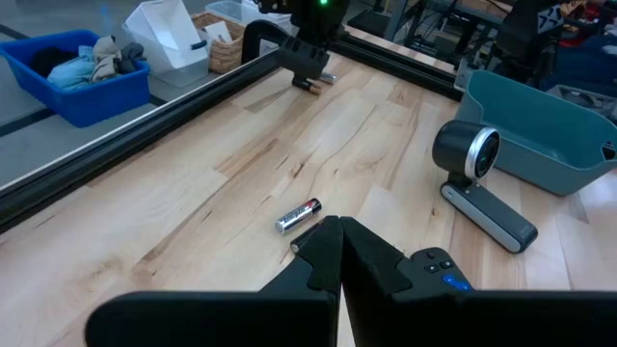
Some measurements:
How much distance separates the camera from the point at x=577, y=189? Report lengths in centimetres.
39.8

Quick one: how much further out is the point at x=240, y=45 than the point at x=254, y=216? Report lengths in centimetres.
180.3

Is the point at x=45, y=159 at less than 70cm from the camera? Return a boolean.
False

Distance of the point at x=177, y=75 from camera < 330cm? Return a boolean.
True

Looking at this photo, what's the depth of the point at x=497, y=120? Report lengths in centimetres.
50.8

Quick one: depth of the point at x=490, y=282? Report lengths in centimetres.
29.2

What's the 3D distance the point at x=177, y=75 to the point at x=490, y=282? Report lengths in centimetres.
198.3

